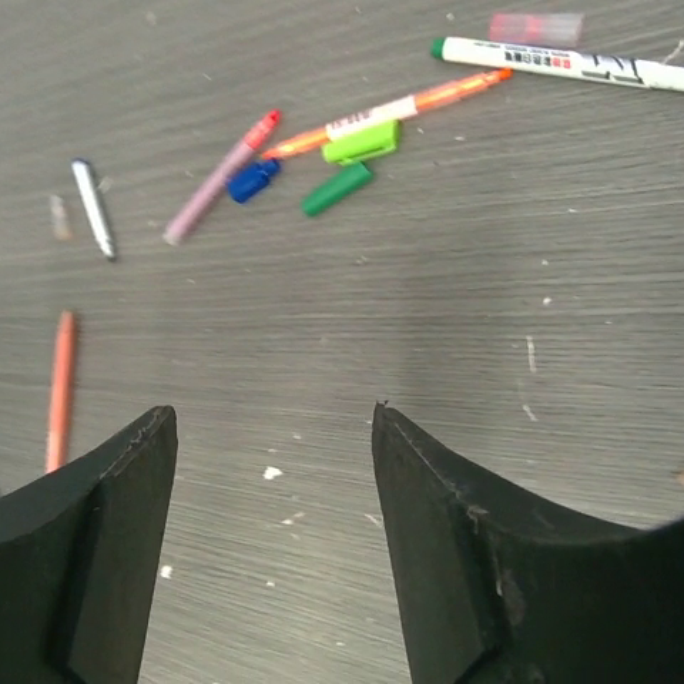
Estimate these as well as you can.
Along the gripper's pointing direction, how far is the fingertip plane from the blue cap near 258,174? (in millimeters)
201 mm
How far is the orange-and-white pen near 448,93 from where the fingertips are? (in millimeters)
206 mm
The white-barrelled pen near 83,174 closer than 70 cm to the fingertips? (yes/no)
yes
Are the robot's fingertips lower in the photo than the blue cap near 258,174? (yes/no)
yes
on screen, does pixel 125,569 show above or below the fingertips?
below
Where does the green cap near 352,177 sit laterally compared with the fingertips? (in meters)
right by 0.041 m
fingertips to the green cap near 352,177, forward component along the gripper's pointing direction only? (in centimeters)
17.4 cm
